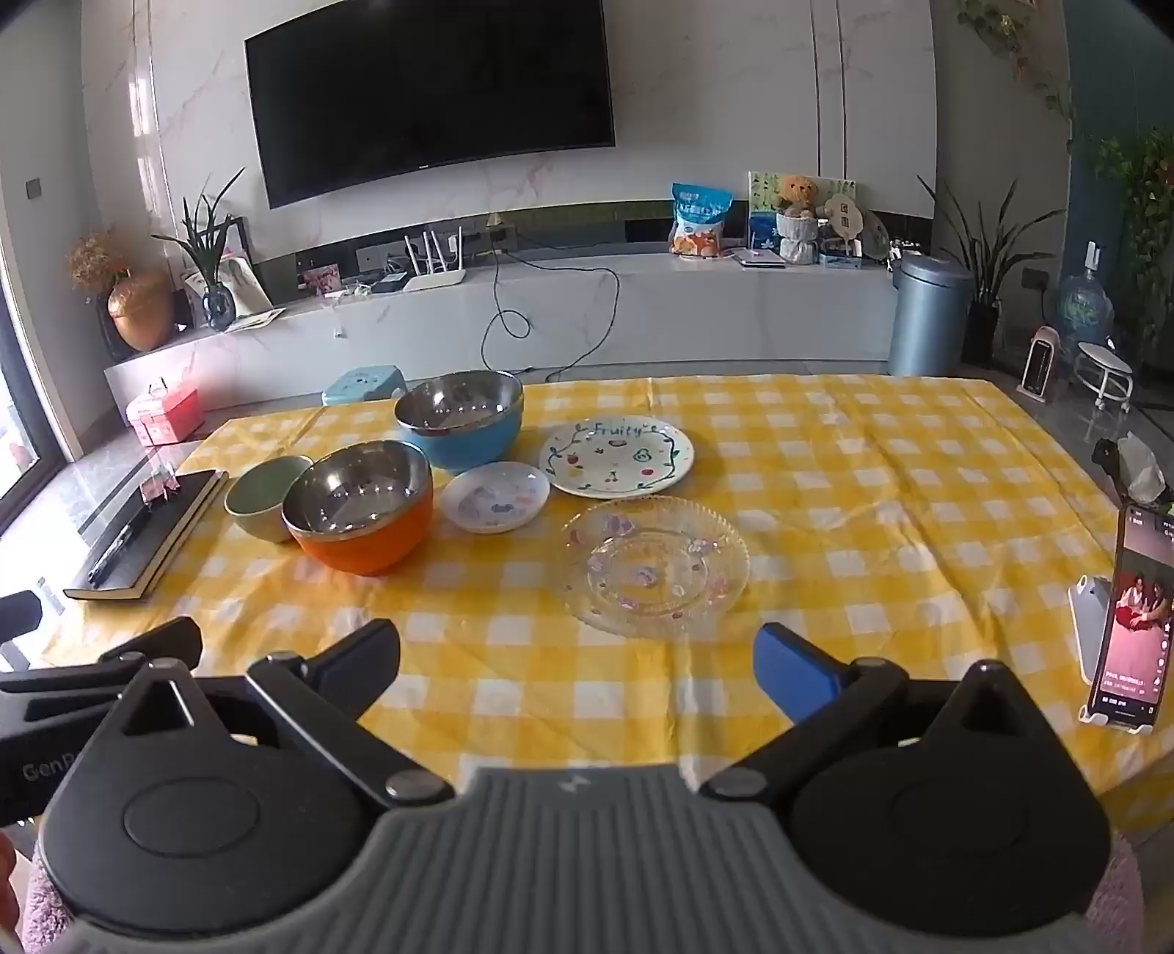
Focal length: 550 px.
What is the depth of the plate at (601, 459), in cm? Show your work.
Real size: about 14.1 cm
Edge pixels: (540, 457), (693, 457)
Size in the image = 693 - 540 = 153 px
Distance from the camera = focal length * real size / size in the image = 550 * 14.1 / 153 = 50.7 cm
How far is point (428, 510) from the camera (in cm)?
40.2
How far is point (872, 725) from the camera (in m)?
0.071
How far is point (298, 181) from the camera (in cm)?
141.5
